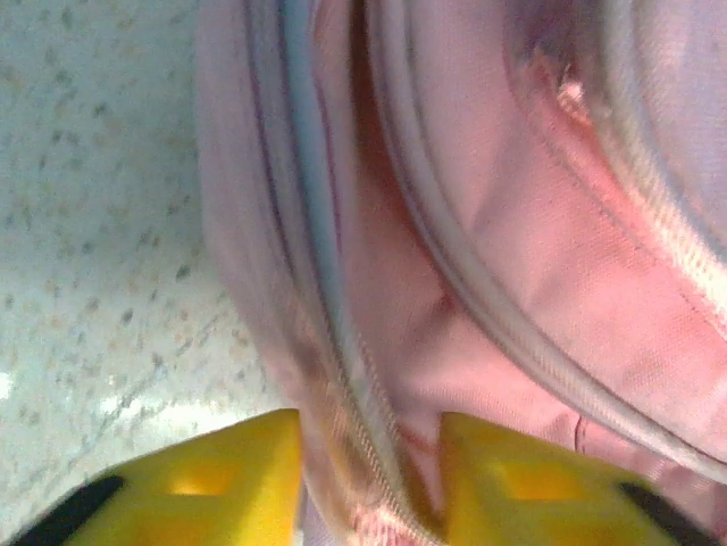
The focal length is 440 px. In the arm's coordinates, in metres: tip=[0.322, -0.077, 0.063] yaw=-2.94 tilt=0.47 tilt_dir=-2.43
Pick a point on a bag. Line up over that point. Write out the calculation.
Bag: pixel (367, 175)
Where the gripper would land: (369, 435)
Error right in the image ≈ 0.019 m
Error up in the image ≈ 0.052 m
Image right, in the arm's axes = (cos(yaw), sin(yaw)) = (cos(-2.94), sin(-2.94)) = (-0.980, -0.200)
Image up, in the arm's axes = (-sin(yaw), cos(yaw)) = (0.200, -0.980)
Move = error right × image right + error up × image up = 0.019 × (-0.980, -0.200) + 0.052 × (0.200, -0.980) = (-0.008, -0.055) m
Target = tip + move = (0.322, -0.077) + (-0.008, -0.055) = (0.314, -0.132) m
Length of the move = √((-0.008)² + (-0.055)²) = 0.056 m
Lined up to begin with (within 0.02 m)? 0.056 ≥ 0.02, so no
